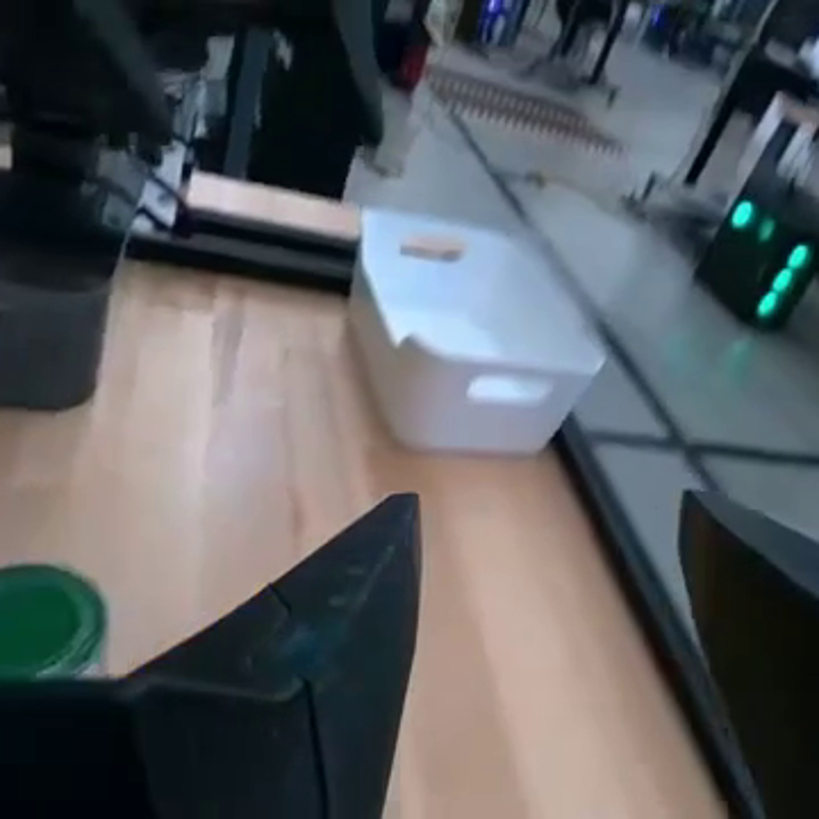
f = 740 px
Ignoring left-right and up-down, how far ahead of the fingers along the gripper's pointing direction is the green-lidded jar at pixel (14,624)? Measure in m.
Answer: ~0.072 m
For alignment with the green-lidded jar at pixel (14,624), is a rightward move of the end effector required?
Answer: no
